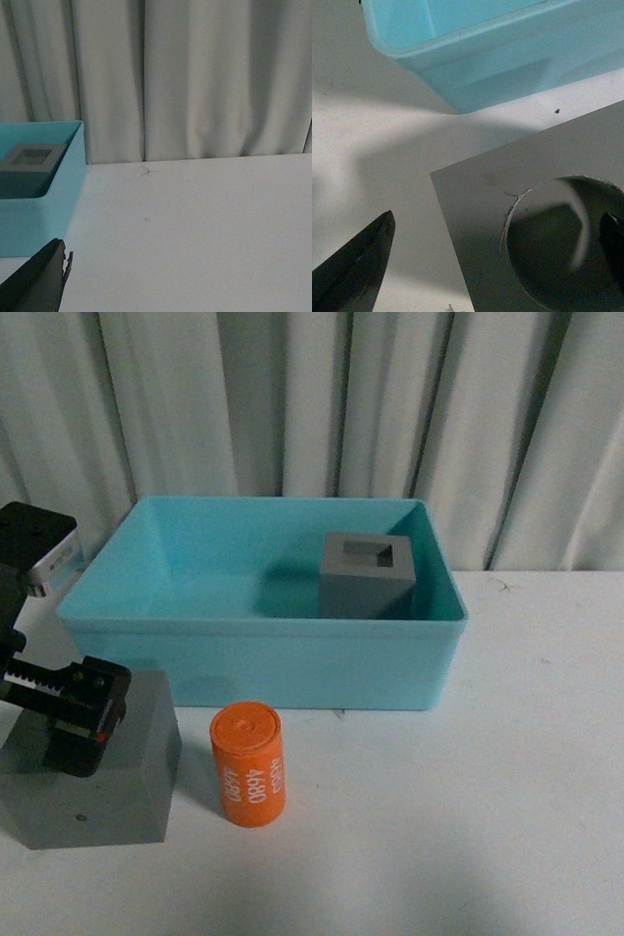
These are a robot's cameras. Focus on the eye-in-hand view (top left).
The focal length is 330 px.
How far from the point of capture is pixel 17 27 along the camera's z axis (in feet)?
1.70

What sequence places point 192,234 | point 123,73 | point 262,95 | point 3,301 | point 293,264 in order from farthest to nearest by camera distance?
1. point 262,95
2. point 123,73
3. point 192,234
4. point 293,264
5. point 3,301

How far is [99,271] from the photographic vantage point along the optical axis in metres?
0.42

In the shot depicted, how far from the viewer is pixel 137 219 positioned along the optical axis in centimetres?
51.2

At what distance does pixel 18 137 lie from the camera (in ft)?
1.96

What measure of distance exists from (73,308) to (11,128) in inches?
13.77

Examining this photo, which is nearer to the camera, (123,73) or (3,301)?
(3,301)

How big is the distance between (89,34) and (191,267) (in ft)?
1.22

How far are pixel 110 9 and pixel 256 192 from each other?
375 mm

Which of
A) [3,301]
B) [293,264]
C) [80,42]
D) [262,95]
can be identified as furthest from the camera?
[262,95]

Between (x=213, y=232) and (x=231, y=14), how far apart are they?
0.34 m

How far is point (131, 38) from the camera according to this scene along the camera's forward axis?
0.53 meters

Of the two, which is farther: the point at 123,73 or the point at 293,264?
the point at 123,73

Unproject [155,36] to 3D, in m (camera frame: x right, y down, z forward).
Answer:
(-0.001, -0.184, 0.516)

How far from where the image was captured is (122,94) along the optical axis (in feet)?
1.91

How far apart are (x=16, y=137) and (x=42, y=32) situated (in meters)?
0.20

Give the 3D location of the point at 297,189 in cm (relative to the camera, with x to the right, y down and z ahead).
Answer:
(24.3, 5.8, 56.6)

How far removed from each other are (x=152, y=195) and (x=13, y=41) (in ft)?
1.11

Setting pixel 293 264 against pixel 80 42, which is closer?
pixel 293 264

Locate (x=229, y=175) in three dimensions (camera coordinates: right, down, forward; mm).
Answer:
(136, 36, 609)

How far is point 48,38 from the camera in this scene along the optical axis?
51.7cm

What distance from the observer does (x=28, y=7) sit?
0.50 meters

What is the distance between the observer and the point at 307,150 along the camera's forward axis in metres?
0.67
